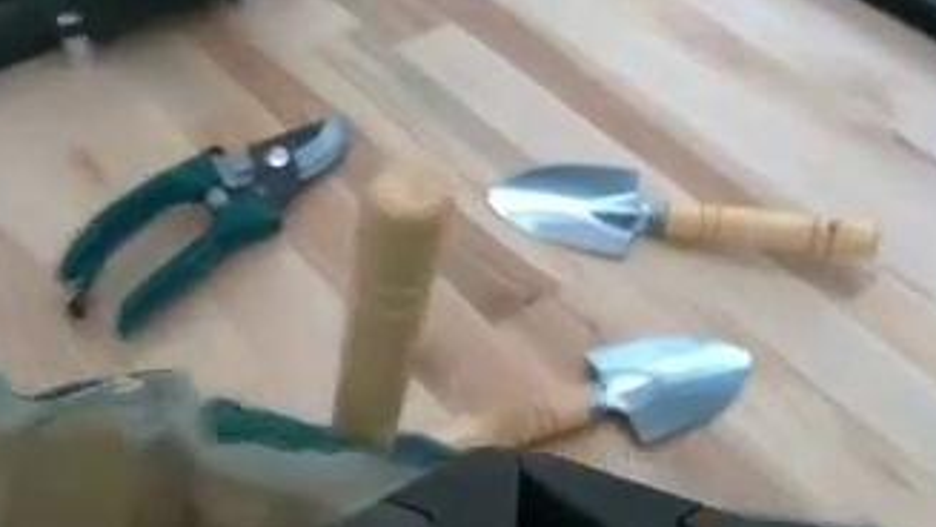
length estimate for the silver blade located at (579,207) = 74 mm
